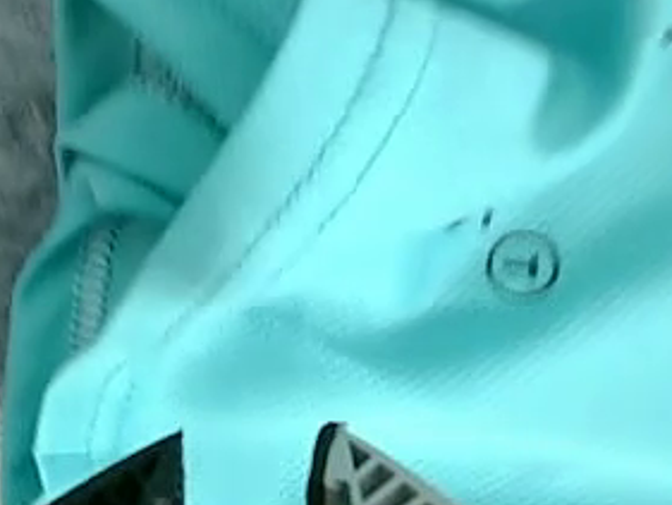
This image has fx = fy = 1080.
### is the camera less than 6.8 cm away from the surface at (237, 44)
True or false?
False

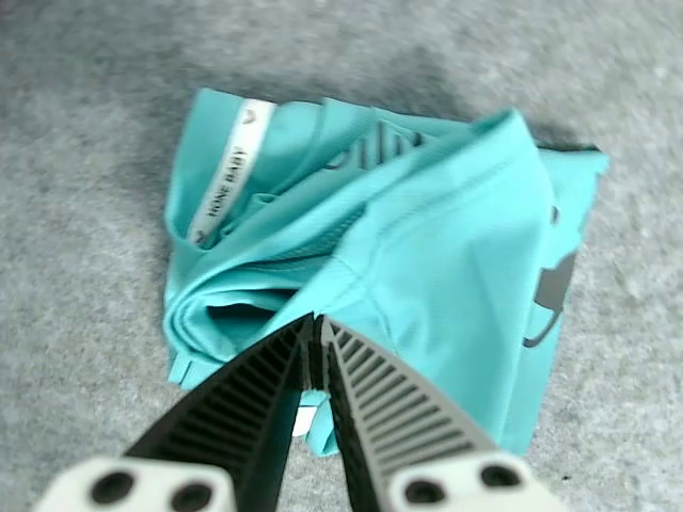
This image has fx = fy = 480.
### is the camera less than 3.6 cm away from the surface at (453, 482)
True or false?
False

